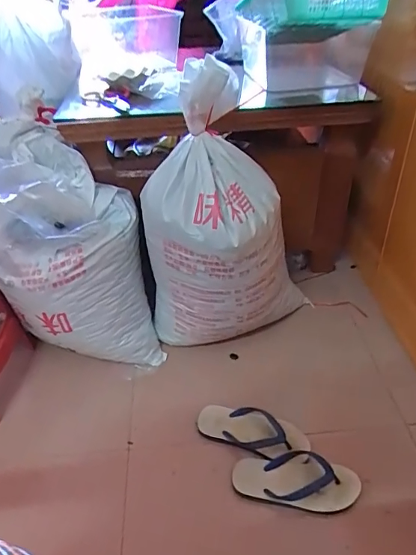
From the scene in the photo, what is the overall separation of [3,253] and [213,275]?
0.436m

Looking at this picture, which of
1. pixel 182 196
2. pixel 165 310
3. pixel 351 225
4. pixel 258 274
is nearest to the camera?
pixel 182 196

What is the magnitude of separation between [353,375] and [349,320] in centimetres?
19.2

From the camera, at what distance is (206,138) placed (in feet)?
2.831

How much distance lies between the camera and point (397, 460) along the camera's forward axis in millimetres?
864

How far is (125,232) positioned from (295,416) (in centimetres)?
55.3

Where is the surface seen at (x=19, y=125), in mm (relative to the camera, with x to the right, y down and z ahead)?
(-469, -380, 1097)

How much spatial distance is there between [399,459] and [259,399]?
0.991 ft

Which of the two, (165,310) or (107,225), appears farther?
(165,310)

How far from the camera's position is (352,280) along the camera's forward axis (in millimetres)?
1288

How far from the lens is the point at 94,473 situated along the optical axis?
893 mm

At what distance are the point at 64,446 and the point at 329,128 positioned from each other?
3.205 ft

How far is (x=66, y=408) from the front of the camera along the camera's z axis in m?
1.089

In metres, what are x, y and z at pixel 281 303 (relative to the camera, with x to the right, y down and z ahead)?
(0.185, 0.065, 1.106)

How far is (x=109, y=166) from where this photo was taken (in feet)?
3.579

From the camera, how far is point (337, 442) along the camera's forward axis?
0.910 m

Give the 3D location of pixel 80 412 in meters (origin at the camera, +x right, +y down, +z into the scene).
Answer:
(-0.312, 0.331, 1.078)

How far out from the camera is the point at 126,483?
87.9cm

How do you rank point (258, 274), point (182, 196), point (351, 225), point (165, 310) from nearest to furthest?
point (182, 196), point (258, 274), point (165, 310), point (351, 225)

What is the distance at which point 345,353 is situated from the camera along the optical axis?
1.097m

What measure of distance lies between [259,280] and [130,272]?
0.979 feet
